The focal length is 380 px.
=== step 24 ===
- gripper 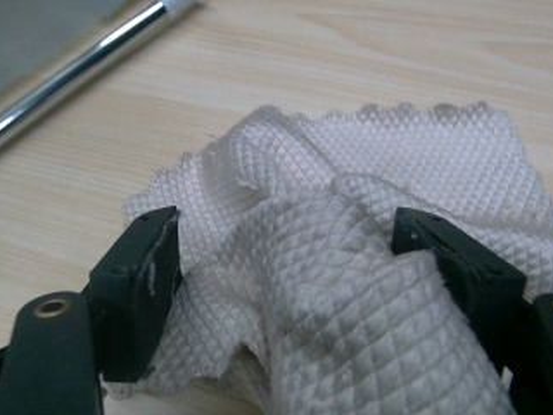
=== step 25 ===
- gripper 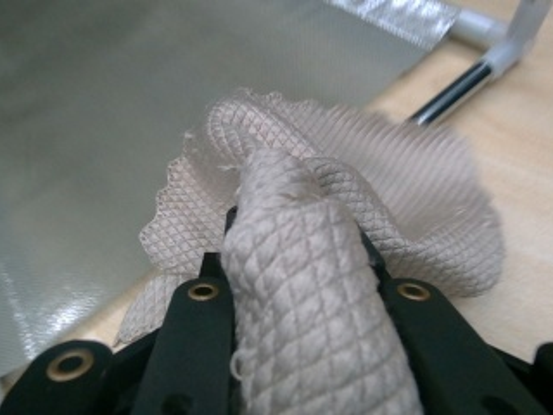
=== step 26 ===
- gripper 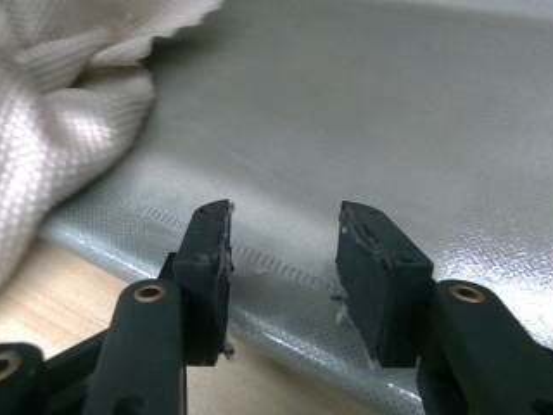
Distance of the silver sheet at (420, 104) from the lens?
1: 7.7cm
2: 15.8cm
2
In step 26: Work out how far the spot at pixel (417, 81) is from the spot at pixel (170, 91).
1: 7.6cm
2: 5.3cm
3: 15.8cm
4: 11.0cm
4
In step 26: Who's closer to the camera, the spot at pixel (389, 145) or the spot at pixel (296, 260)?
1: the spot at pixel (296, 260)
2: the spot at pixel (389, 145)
1
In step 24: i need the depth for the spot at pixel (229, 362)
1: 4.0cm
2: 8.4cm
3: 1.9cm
2
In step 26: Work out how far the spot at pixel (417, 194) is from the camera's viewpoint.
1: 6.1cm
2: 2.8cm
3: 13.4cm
3
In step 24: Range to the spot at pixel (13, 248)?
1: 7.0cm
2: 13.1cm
2
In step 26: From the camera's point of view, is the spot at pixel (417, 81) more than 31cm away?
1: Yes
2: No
2
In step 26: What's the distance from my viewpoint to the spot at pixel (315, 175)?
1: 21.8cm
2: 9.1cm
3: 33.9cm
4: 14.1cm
4
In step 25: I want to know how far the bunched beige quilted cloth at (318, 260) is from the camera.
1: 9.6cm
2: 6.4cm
2
